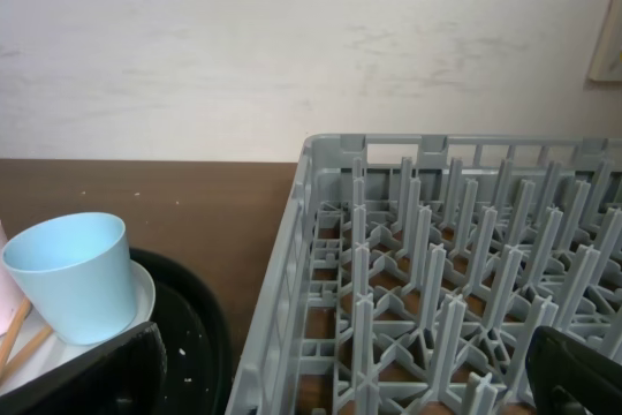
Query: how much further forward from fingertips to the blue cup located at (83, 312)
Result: About 14.0 centimeters.
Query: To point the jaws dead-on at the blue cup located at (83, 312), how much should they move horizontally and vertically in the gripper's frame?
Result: It's 18.8 centimeters left and 11.2 centimeters down.
